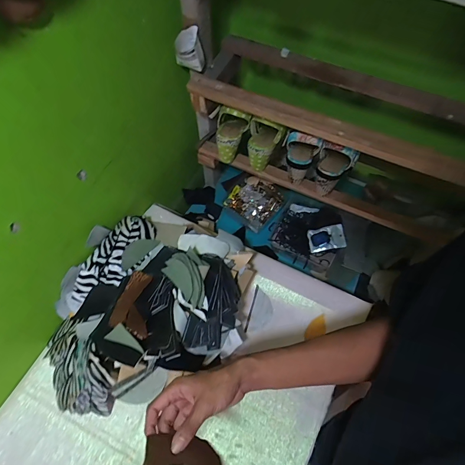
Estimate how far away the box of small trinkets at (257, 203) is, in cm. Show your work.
Opposite edges: (279, 189), (246, 226)
Real span ≈ 15.2 cm
Span in pixels = √((279 − 246)² + (226 − 189)²) = 50 px
Focal length ≈ 330 px
Depth = focal length × real span ÷ span in pixels = 330 × 15.2 ÷ 50 = 100.3 cm
